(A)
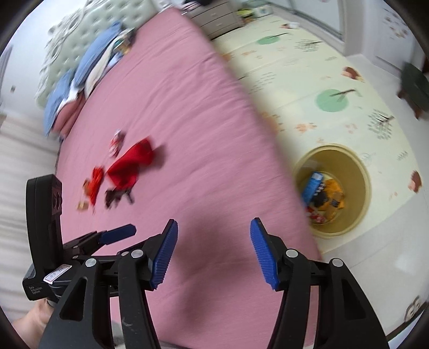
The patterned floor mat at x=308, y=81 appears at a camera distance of 712 mm.
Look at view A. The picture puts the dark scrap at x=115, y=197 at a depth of 415 mm.
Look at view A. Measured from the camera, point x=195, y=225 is 280 mm away.
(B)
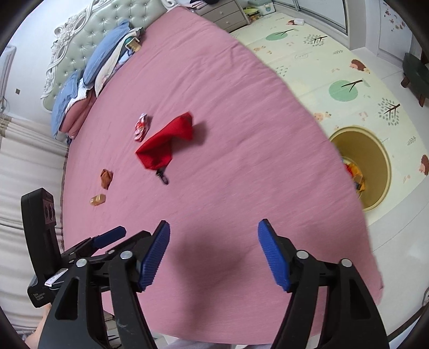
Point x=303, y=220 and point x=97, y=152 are 875 mm apart.
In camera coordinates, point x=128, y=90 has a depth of 645 mm.
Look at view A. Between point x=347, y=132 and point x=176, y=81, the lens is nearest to point x=176, y=81.
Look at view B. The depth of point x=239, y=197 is 272 mm.
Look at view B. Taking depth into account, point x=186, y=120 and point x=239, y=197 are 172 mm apart.
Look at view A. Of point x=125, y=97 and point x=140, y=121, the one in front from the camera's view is point x=140, y=121.
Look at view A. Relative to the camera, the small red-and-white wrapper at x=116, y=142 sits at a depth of 437 mm.
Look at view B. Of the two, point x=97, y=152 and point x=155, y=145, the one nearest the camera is point x=155, y=145.
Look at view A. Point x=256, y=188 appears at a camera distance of 253 mm.
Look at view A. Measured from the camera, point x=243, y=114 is 300 mm away.
